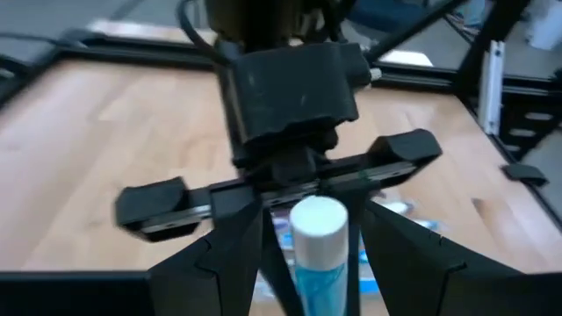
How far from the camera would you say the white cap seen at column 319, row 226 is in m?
0.110

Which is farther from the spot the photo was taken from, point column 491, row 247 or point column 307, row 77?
point column 491, row 247

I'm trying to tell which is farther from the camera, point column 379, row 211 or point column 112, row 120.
point column 112, row 120

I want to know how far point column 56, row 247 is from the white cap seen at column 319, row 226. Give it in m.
0.278

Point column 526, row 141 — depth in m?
0.599

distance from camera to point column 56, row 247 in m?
0.263

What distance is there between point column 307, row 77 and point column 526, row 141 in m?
0.701

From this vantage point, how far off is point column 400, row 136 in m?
0.167

